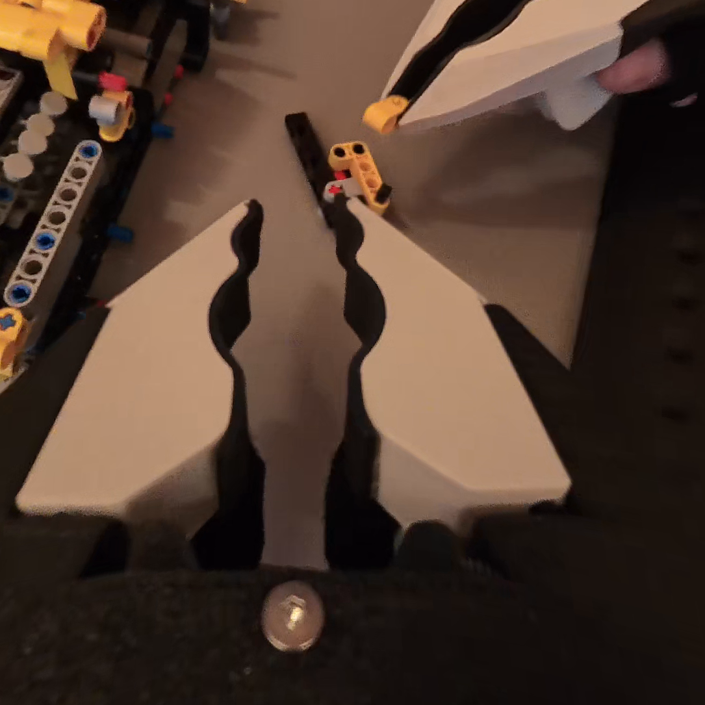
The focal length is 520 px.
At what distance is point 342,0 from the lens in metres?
0.236

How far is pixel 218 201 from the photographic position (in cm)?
19.3

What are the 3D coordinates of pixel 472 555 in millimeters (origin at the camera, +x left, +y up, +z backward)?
(-14, -23, -72)

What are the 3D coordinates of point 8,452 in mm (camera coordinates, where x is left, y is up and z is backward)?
(46, -12, -69)

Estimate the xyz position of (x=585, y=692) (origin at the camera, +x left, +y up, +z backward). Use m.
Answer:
(-0.019, -0.028, -0.054)

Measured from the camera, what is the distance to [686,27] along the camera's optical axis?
0.469 ft

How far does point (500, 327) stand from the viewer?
0.093 metres

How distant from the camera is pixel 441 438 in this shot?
0.249ft

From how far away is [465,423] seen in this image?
0.256ft

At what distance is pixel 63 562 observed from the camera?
2.37 inches

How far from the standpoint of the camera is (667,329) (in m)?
0.198

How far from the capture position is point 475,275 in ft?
0.687
